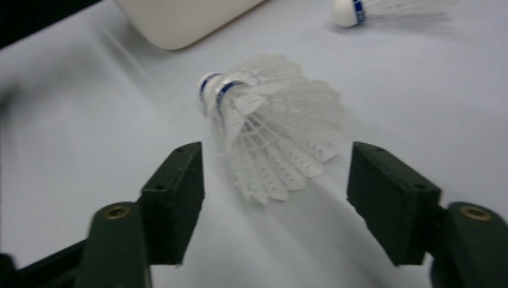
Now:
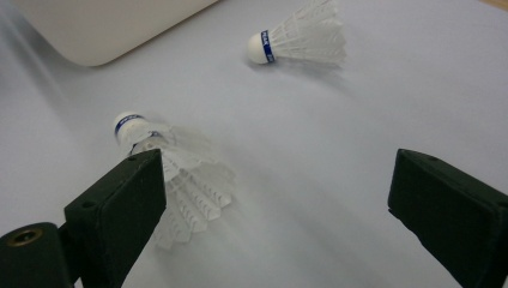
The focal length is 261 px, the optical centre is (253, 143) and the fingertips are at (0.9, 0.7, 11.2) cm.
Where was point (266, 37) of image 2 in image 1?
out of view
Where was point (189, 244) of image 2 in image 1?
[286, 202]
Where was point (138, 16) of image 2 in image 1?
out of view
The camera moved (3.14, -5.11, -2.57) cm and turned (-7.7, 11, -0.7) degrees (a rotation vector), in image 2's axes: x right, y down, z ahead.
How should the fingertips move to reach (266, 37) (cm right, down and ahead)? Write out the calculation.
Match in image 1: out of view, so can't triangulate
Depth by eye: about 21.3 cm
Right of the camera = (x - centre x) * depth / focal length = (266 - 253) * 21.3 / 261 = 1.1 cm
Down from the camera = (y - centre y) * depth / focal length = (37 - 143) * 21.3 / 261 = -8.7 cm
From the fingertips = (right, down, depth) - fingertips = (1.1, -8.7, 21.3) - (0.9, 0.7, 11.2) = (0.2, -9.4, 10.1) cm
Between the fingers? no
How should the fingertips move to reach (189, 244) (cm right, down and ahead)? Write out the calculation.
Match in image 1: (286, 202)
Lens distortion: small
Corrected for the turn = (286, 202) rotated by (7.7, -11, 0.7) degrees = (235, 166)
Disparity in y = 166 - 244 = -78 px
Pixels from centre = 166 - 143 = 23 px
Depth = (focal length * move down - pixels from centre * move ahead) / disparity = (261 * (-5.11) - 23 * (-2.57)) / (-78) = (-1333.71 - (-59.11)) / (-78) = -1274.6 / (-78) = 16.3 cm
Right of the camera = (x - centre x) * depth / focal length = (189 - 253) * 16.3 / 261 = -4.0 cm
Down from the camera = (y - centre y) * depth / focal length = (244 - 143) * 16.3 / 261 = 6.3 cm
From the fingertips = (right, down, depth) - fingertips = (-4.0, 6.3, 16.3) - (0.9, 0.7, 11.2) = (-4.9, 5.6, 5.1) cm
Between the fingers? no
